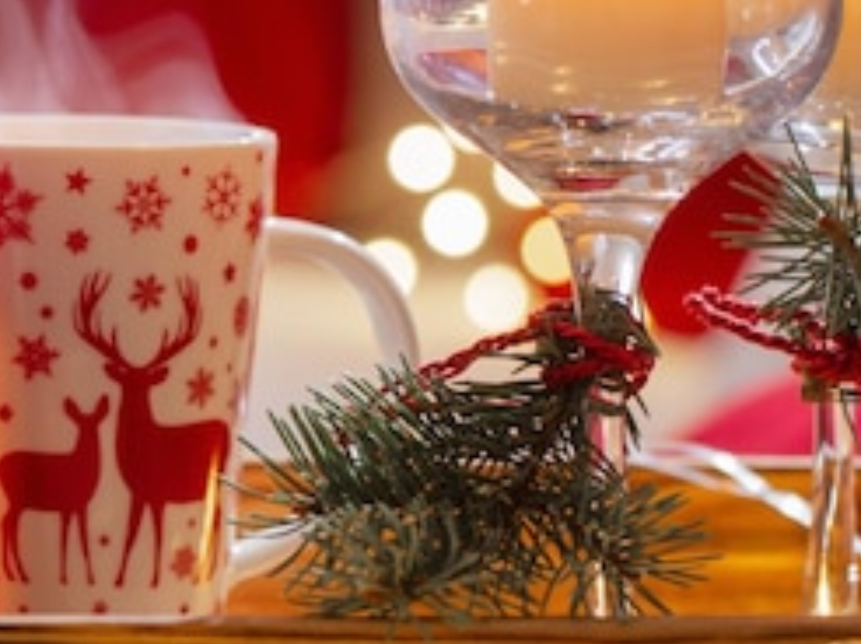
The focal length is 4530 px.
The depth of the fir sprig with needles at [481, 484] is 38 inches.
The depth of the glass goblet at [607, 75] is 37 inches.
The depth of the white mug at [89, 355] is 40 inches.
